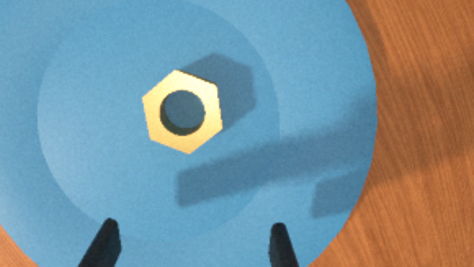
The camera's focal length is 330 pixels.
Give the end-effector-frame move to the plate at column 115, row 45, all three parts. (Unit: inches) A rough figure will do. left: 2 inches, up: 3 inches, forward: 1 inch
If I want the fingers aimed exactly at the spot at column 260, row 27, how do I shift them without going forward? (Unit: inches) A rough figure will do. right: 1 inch, up: 4 inches
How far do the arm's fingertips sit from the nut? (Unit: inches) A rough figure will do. 2 inches
